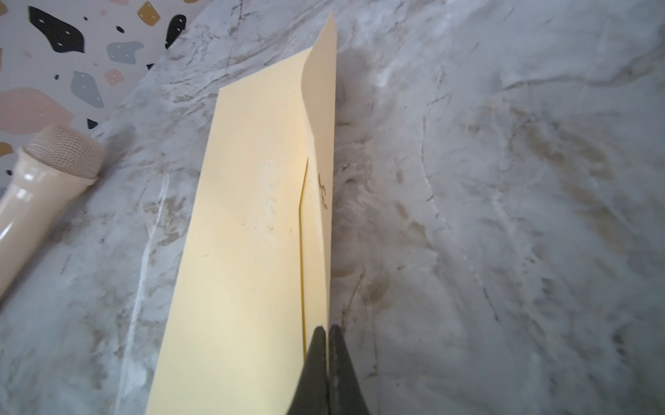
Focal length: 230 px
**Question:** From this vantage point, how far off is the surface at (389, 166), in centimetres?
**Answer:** 13 cm.

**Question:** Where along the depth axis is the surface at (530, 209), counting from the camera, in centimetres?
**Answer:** 11 cm.

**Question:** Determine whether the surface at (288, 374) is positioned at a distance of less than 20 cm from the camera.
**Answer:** Yes.

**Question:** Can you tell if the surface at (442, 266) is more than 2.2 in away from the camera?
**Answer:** Yes.

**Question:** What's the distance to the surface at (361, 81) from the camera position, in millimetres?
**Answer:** 162 mm.

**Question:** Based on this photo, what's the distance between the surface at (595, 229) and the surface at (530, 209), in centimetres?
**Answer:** 2 cm.

